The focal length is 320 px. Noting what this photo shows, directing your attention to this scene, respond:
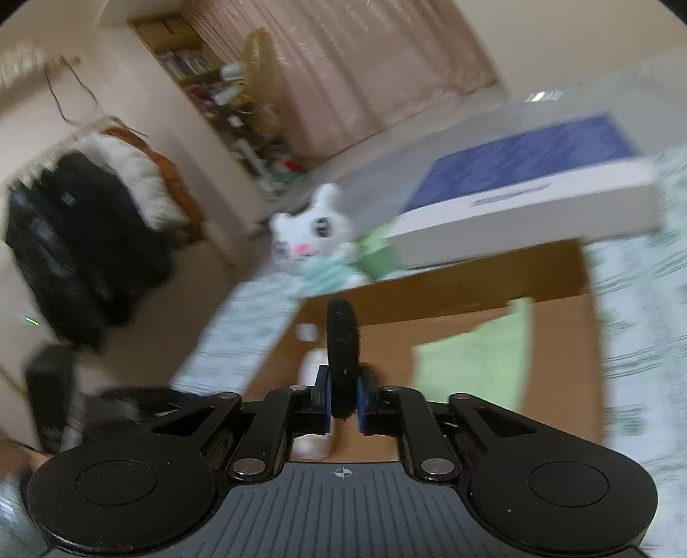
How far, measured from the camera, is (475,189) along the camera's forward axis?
37.7 cm

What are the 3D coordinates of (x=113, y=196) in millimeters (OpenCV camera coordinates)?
(-801, -348, 870)

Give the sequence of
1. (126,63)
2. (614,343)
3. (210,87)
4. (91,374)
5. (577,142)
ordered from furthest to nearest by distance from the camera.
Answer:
(210,87), (126,63), (91,374), (577,142), (614,343)

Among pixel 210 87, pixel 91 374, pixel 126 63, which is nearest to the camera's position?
pixel 91 374

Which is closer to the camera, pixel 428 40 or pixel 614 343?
pixel 614 343

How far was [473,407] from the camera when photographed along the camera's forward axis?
85 millimetres

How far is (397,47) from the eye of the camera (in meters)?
1.403

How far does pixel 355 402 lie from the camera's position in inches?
4.45

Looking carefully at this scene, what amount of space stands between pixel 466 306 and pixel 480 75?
65.83 inches

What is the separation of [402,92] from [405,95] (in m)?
0.029

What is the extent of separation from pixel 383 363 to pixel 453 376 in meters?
0.090

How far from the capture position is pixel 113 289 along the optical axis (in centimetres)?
83.2

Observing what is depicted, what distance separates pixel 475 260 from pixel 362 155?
134.0 cm

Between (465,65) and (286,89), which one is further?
(286,89)

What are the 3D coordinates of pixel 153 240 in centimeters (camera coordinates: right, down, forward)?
(-65.9, -19.3, 96.0)

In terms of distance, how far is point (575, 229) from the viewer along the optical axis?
0.269 m

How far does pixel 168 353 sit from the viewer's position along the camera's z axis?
1295mm

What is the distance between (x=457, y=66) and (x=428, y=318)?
1.690 meters

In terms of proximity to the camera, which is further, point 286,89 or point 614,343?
point 286,89

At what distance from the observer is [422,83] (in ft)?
4.980

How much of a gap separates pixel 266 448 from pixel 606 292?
0.971 ft

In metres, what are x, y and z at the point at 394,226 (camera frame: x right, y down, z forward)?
(0.072, -0.096, 0.437)

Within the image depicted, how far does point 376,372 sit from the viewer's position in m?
0.330
